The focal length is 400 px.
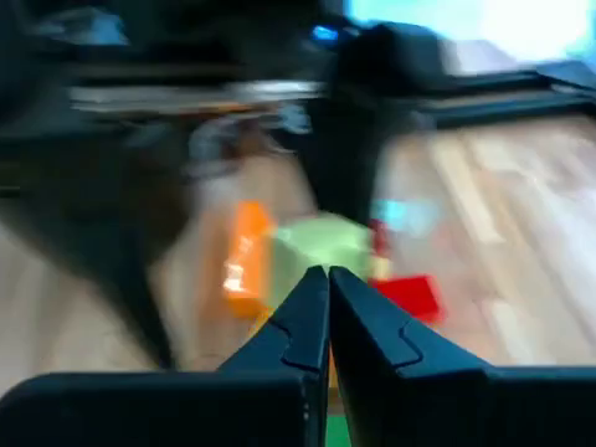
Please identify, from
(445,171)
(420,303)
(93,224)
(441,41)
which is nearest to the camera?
(93,224)

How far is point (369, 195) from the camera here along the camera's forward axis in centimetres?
15.7

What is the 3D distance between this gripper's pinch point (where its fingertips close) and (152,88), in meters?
0.076

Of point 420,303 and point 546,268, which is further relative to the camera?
point 546,268

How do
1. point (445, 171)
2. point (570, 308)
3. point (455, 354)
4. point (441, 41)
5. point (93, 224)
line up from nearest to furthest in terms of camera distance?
1. point (455, 354)
2. point (93, 224)
3. point (441, 41)
4. point (570, 308)
5. point (445, 171)

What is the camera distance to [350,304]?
81 mm

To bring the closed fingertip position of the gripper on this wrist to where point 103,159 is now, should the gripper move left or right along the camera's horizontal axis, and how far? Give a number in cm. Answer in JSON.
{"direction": "left", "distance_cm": 5.3}

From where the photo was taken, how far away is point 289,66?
125 millimetres

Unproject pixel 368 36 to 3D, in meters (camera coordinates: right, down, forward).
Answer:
(0.026, -0.069, 0.149)

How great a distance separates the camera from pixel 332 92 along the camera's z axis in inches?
6.28

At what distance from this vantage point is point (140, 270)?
103 millimetres

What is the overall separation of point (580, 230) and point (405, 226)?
151 mm

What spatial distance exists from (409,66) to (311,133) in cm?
4.8

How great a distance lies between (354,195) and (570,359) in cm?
23.6

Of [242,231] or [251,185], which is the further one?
[251,185]

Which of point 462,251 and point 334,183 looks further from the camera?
point 462,251

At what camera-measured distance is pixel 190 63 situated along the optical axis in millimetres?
112

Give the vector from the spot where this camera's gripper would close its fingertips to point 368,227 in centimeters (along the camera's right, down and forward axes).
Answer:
(1.7, -1.6, 5.0)

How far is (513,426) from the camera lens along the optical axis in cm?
3.7

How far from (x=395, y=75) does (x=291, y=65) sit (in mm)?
45

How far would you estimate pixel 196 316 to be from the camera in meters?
0.324

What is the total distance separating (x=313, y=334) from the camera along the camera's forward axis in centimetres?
6.9

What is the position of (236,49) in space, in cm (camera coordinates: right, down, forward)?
(-1.7, -4.9, 11.2)

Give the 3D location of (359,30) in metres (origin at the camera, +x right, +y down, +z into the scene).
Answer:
(0.023, -0.073, 0.151)

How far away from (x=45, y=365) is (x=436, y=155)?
39.9 centimetres

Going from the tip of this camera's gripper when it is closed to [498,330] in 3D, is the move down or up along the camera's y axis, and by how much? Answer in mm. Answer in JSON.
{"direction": "down", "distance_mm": 62}

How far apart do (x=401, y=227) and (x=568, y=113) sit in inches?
10.28
